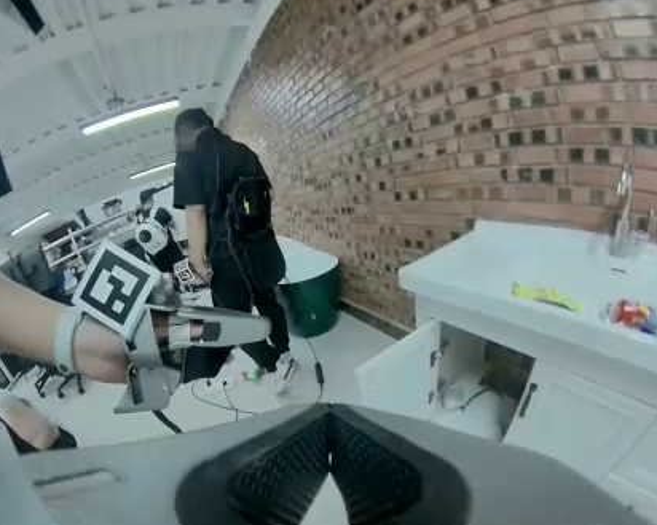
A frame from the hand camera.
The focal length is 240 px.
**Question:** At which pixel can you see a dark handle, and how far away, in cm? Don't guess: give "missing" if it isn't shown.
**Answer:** <527, 401>, 41 cm

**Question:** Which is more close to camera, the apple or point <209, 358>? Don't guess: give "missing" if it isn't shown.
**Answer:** missing

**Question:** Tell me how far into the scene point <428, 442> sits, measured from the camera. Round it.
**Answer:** 7 cm.

